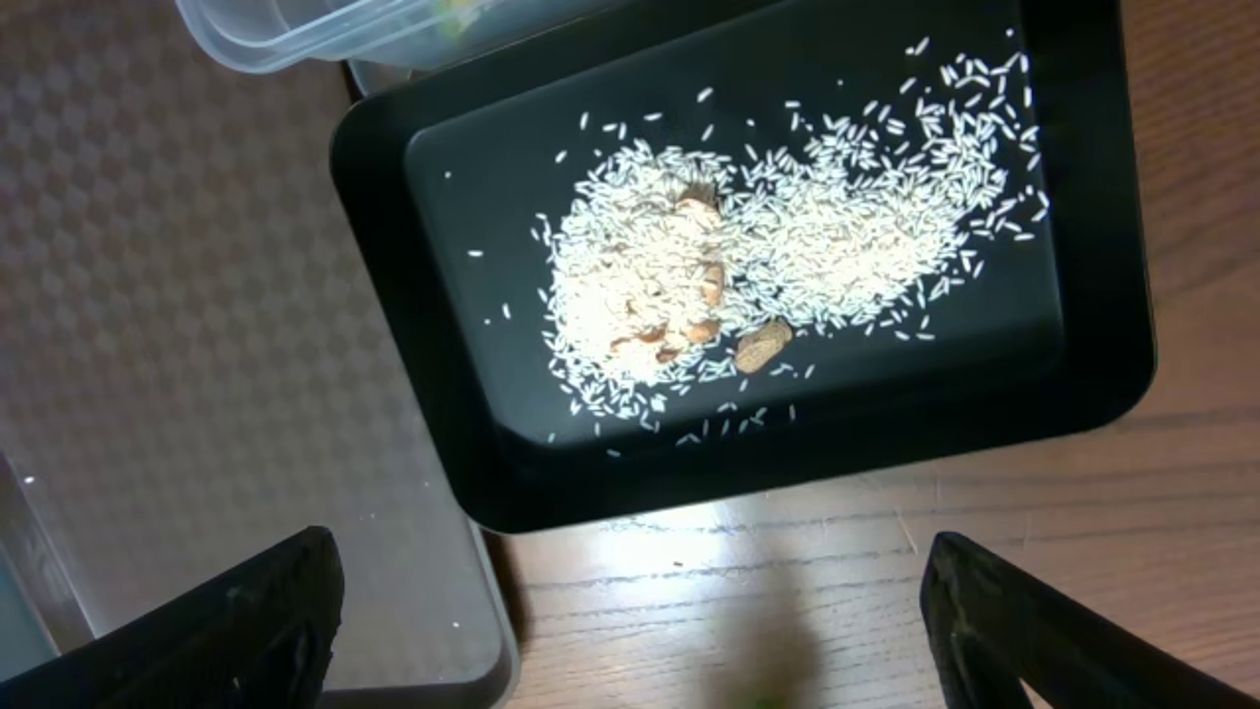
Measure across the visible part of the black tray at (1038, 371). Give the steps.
Real span ≈ 27.2 cm
Opposite edges: (383, 303), (1132, 165)
Span in pixels = √((1132 - 383)² + (303 - 165)²) = 762 px
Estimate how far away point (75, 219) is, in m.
0.315
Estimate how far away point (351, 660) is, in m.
0.365
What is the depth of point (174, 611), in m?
0.072
